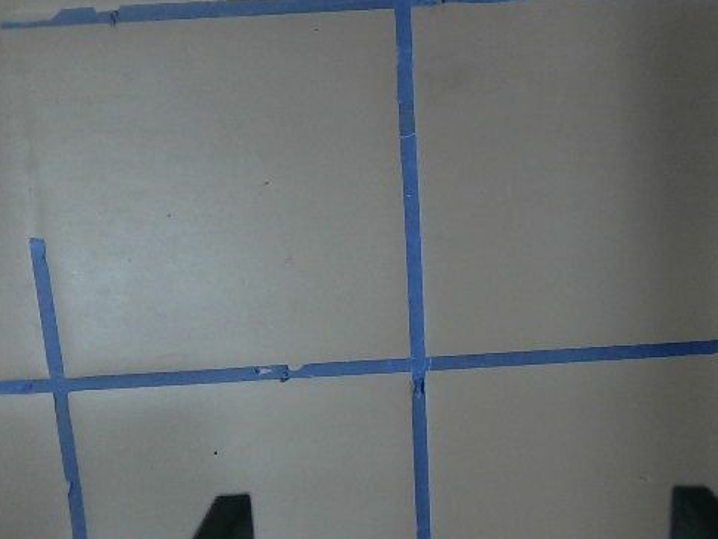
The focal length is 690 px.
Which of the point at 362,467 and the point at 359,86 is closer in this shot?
the point at 359,86

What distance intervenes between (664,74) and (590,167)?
0.244 feet

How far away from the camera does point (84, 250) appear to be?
464 millimetres

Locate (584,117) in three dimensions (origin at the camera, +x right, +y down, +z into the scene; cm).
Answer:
(14.5, -9.8, 43.3)

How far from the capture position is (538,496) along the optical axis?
48.7 cm

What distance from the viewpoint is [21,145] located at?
17.78 inches

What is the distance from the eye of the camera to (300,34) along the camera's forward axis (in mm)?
431

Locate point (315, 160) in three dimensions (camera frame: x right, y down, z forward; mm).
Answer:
(-28, -71, 446)

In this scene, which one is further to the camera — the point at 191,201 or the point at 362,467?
the point at 362,467

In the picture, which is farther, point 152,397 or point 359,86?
point 152,397

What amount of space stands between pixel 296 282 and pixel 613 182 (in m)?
0.220

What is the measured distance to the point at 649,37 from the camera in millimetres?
422

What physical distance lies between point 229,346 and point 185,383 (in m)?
0.041

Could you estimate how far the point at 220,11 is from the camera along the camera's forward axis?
0.430 meters

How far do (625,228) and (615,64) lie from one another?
10.6 cm

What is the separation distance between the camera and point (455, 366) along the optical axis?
47.0cm

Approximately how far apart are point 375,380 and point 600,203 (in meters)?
0.193

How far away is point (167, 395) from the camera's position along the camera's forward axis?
0.482 meters

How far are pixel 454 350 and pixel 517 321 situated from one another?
0.157 ft

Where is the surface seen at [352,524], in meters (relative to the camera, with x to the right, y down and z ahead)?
(-0.004, 0.183, 0.496)

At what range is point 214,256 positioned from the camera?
461 mm
